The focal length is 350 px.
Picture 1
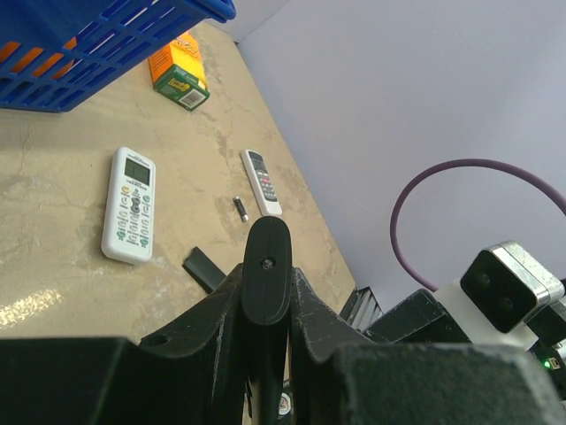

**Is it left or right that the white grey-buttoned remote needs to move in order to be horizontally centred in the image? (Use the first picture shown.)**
Right

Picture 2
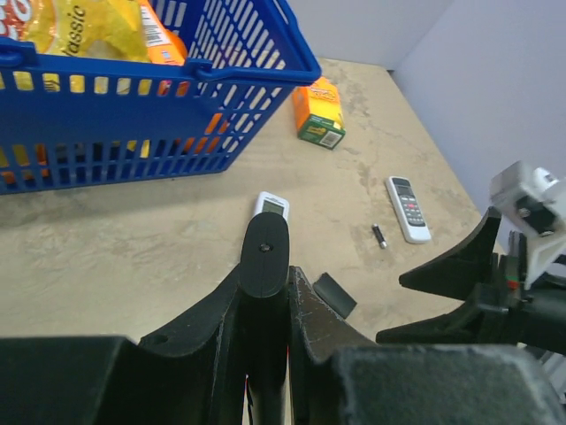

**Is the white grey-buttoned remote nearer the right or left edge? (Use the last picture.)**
Right

